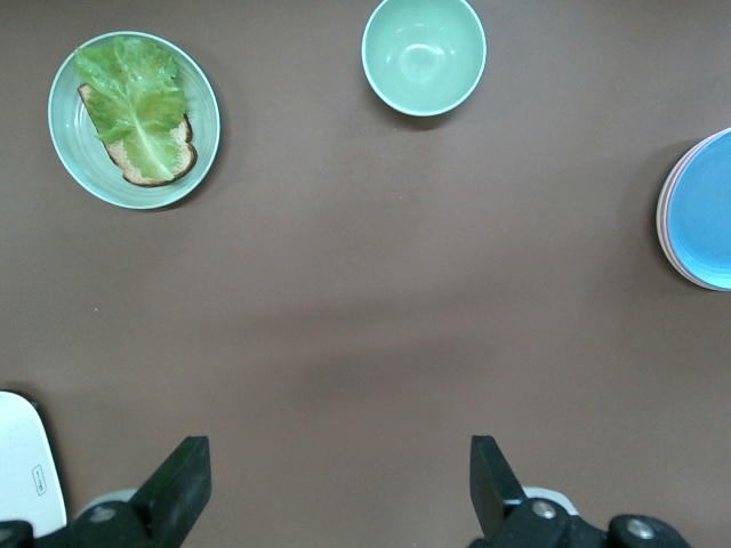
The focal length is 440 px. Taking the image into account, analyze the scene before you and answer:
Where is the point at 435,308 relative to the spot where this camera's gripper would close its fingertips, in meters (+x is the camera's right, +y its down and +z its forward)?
(0.096, -0.024, 0.405)

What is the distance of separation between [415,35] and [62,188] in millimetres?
474

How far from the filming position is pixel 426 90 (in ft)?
1.734

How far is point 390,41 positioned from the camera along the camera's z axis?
1.700 ft

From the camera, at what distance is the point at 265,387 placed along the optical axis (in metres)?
0.586

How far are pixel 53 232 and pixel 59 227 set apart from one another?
0.43 inches

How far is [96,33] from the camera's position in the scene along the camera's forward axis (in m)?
0.528

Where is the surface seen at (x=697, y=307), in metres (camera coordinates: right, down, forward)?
(0.426, 0.037, 0.570)

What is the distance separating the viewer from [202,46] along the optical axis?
0.527 meters

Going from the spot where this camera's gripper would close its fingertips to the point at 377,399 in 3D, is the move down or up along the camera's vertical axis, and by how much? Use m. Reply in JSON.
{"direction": "down", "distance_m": 0.097}

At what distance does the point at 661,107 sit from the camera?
534 mm

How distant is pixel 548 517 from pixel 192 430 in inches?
23.19

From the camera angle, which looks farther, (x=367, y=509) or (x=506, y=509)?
(x=367, y=509)

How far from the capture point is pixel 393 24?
0.512 meters

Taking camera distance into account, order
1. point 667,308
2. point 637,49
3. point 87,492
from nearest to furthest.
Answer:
point 637,49 < point 667,308 < point 87,492

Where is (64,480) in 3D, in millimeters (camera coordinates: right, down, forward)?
(-421, 278, 607)

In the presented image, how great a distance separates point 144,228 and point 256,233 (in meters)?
0.143

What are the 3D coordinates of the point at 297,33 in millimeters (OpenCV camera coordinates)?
(-85, -293, 524)

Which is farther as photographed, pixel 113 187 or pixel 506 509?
pixel 113 187

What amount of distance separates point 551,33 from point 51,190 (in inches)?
25.26

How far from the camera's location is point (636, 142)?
1.772 feet

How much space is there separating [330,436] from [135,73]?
0.510 metres

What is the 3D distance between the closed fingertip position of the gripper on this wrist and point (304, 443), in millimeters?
468

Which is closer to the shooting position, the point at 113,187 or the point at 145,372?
the point at 113,187

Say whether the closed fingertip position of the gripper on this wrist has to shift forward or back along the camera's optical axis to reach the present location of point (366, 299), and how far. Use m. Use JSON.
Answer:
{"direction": "forward", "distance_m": 0.403}

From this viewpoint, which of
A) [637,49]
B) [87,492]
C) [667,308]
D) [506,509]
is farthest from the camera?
[87,492]

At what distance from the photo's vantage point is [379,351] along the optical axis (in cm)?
57.7
